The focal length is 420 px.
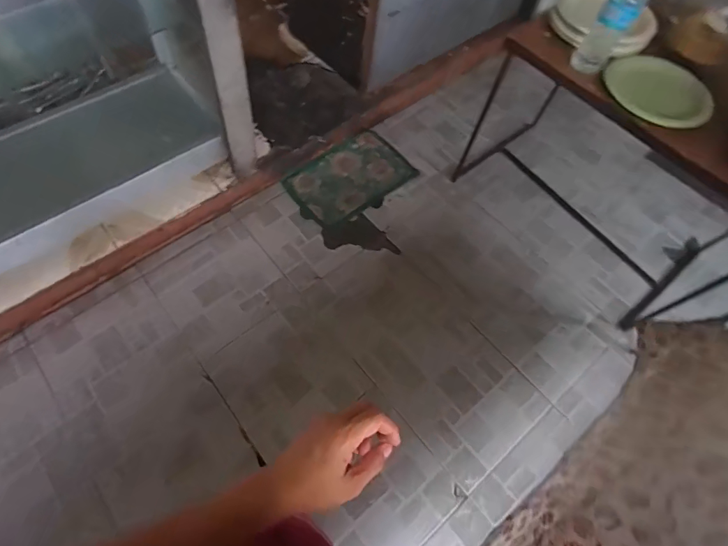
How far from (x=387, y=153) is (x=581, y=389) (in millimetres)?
1109

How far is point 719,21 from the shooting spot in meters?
1.05

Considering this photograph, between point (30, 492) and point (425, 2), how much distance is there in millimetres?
2059

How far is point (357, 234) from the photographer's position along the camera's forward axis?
62.13 inches

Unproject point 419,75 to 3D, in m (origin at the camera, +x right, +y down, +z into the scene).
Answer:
(0.235, -0.863, 1.829)

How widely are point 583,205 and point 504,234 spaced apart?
37.6cm

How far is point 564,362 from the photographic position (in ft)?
4.72

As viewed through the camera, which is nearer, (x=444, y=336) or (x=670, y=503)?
(x=670, y=503)

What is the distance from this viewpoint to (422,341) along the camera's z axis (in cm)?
142.1

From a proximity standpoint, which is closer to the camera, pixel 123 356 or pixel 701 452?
pixel 701 452

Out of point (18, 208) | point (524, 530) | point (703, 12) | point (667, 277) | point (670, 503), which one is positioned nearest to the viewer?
point (670, 503)

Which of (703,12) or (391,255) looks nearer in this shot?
(703,12)

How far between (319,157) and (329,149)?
0.191ft

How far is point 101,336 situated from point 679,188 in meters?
2.21

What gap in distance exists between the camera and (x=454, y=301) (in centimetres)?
152.3

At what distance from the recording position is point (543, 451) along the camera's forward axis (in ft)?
4.22

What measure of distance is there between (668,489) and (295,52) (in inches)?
80.76

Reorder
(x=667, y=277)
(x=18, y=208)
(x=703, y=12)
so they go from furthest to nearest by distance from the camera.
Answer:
(x=667, y=277) → (x=18, y=208) → (x=703, y=12)

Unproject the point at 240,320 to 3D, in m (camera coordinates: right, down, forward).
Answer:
(-0.418, 0.159, 1.390)

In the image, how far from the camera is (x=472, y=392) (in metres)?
1.33

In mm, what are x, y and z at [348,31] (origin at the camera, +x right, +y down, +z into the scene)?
(-63, -924, 1581)

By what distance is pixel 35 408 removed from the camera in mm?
1200

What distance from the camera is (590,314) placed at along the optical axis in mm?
1511
